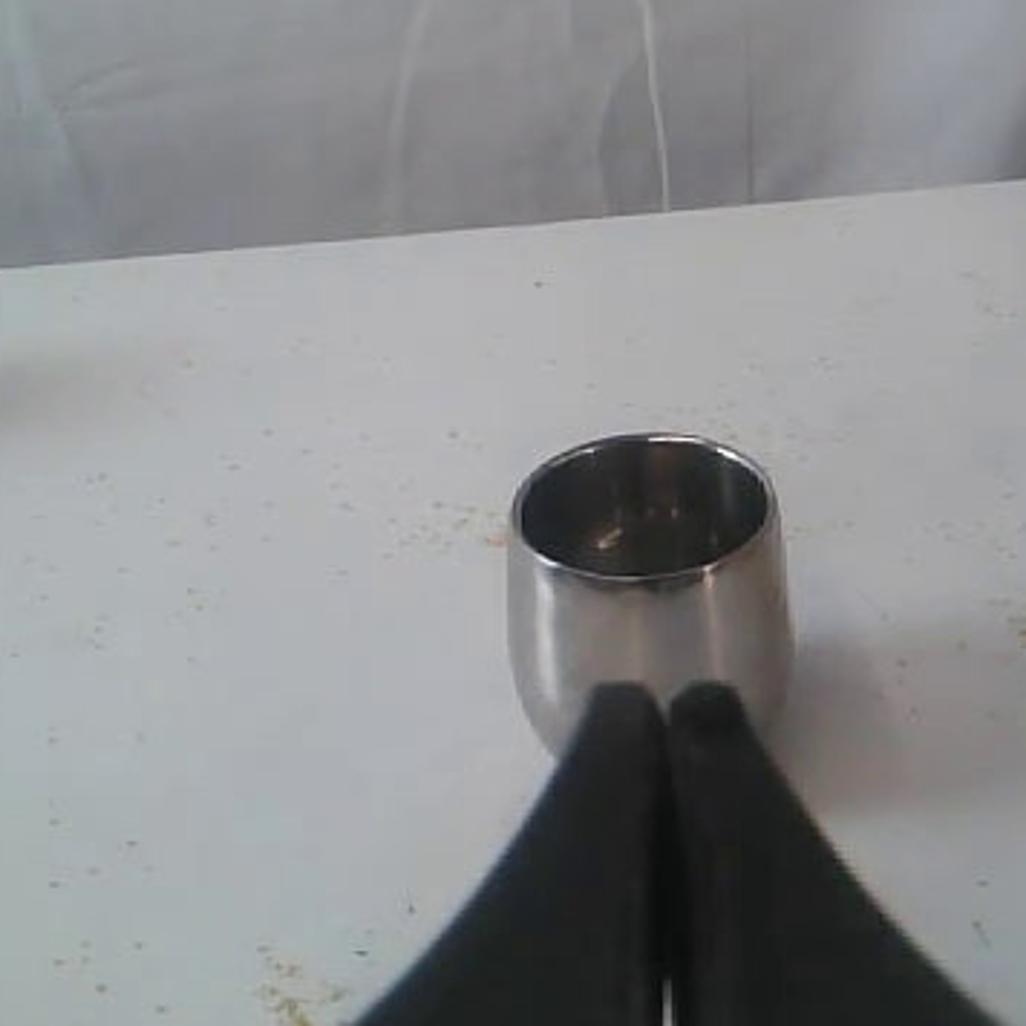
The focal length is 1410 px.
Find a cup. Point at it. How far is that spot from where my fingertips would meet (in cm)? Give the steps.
Where the fingertips would meet: pixel (664, 787), depth: about 12.0 cm
Cup: pixel (644, 537), depth: about 38.6 cm
Ahead = object depth - fingertip depth = 38.6 - 12.0 = 26.6 cm
Right of the fingertips: about -0.2 cm
Down from the fingertips: about 0.3 cm
Straight-line distance = sqrt(ahead^2 + right^2 + down^2) = sqrt(26.6^2 + (-0.2)^2 + 0.3^2) = 26.6 cm
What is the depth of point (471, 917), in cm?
8.1
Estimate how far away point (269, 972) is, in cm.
32.4
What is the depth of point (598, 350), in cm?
59.5
